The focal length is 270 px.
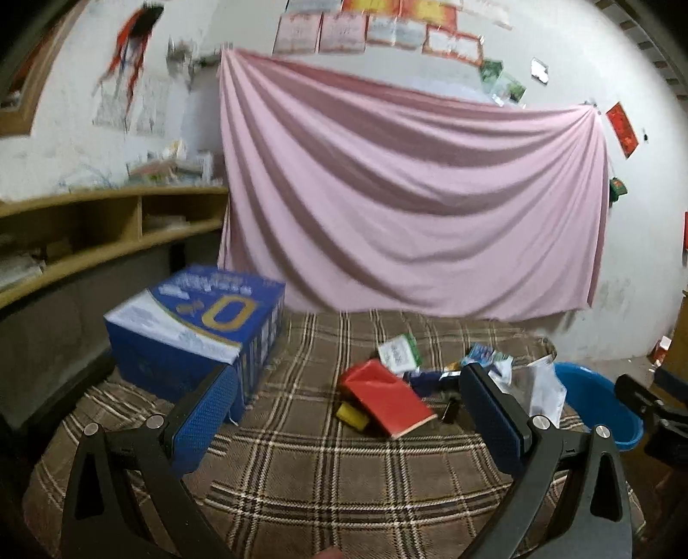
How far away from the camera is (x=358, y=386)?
21.7cm

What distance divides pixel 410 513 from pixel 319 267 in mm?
868

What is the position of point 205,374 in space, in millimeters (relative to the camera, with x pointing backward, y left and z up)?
(-176, 107, -65)

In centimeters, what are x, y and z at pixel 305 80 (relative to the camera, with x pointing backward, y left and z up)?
(-76.1, 15.2, 79.4)

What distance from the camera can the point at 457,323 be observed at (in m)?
0.393

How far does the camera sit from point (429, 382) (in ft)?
0.829

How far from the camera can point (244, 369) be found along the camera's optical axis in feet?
0.674

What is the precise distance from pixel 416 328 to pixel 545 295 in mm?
994

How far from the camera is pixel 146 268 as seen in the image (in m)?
0.890

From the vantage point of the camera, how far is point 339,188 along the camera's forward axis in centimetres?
91.4

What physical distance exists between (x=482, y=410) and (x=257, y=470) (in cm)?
16.0

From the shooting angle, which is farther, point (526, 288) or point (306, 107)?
point (526, 288)

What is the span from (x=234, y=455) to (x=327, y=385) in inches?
4.89

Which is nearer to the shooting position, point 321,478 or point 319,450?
point 321,478

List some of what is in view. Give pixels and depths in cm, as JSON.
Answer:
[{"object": "plaid-covered table", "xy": [327, 473], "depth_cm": 15.8}, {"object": "pink sheet", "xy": [409, 194], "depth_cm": 90.6}, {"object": "large blue carton", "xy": [194, 340], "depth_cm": 18.5}, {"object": "white-green wrapper", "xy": [398, 354], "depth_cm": 32.0}, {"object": "red packet", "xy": [385, 398], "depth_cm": 21.2}]

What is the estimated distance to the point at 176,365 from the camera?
17.5 cm

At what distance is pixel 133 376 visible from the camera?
0.188 metres

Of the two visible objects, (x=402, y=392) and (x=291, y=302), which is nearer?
(x=402, y=392)
